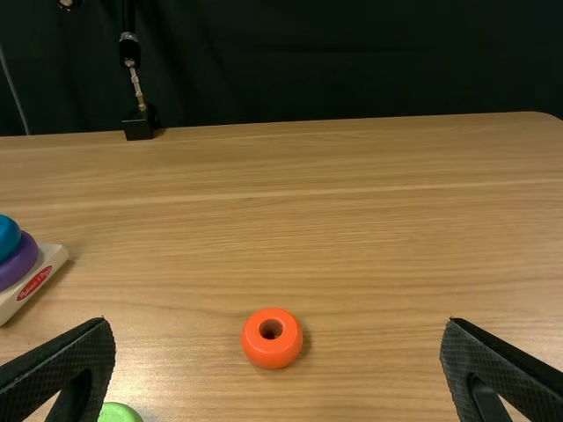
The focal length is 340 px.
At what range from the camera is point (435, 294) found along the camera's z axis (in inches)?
11.18

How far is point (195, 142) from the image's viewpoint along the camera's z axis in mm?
551

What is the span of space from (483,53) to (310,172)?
43.5 cm

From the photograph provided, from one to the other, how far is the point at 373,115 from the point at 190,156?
0.387 metres

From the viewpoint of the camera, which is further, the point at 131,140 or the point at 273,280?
the point at 131,140

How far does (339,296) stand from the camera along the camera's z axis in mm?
287

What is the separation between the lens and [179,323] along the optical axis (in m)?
0.273

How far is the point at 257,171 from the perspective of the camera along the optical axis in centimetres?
46.5

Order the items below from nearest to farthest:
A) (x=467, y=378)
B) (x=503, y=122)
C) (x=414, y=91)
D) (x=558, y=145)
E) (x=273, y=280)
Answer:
(x=467, y=378), (x=273, y=280), (x=558, y=145), (x=503, y=122), (x=414, y=91)

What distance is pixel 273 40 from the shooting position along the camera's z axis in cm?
62.8

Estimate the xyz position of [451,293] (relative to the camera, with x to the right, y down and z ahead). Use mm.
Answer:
(147, 68, 284)

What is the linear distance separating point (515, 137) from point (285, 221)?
40.0 cm

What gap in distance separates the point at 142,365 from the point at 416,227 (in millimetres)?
283

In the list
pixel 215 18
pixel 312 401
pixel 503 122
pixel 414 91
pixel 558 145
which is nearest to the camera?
pixel 312 401

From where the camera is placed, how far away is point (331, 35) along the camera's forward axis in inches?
24.25

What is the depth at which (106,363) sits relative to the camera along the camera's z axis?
0.303 ft

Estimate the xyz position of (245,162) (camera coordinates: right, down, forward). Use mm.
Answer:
(-43, -72, 489)

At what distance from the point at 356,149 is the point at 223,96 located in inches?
12.87

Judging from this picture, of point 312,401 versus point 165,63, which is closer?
point 312,401

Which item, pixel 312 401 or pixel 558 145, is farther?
pixel 558 145

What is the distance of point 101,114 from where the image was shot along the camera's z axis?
70.7 cm

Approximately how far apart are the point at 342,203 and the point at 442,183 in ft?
0.437

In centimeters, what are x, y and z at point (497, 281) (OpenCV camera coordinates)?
(19.1, 6.0, 29.1)
